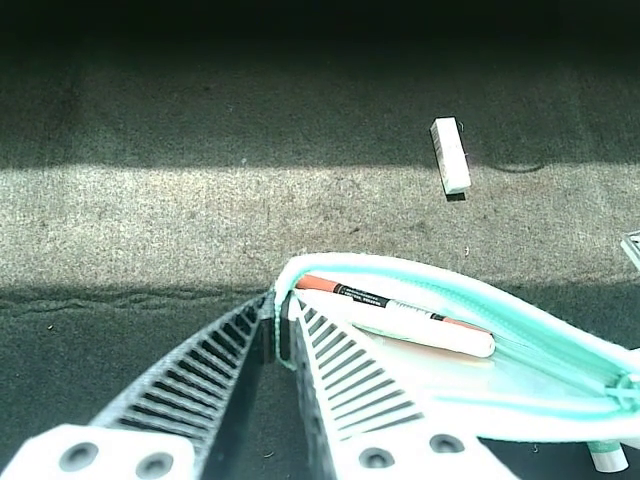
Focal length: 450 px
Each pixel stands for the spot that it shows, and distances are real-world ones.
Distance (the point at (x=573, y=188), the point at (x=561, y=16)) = 6 in
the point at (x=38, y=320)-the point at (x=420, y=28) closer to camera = The point at (x=38, y=320)
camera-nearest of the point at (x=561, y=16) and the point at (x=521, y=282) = The point at (x=521, y=282)
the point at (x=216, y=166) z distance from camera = 13 in
